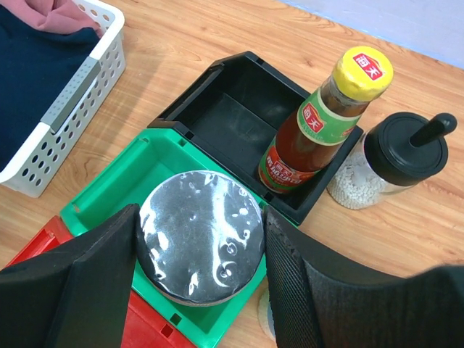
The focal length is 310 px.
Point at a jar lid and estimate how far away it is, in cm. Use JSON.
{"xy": [406, 148], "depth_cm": 26.0}
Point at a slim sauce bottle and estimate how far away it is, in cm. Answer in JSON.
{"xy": [314, 130], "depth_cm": 22.4}
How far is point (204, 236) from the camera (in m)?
0.132
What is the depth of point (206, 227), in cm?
13.3
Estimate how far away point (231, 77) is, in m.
0.358
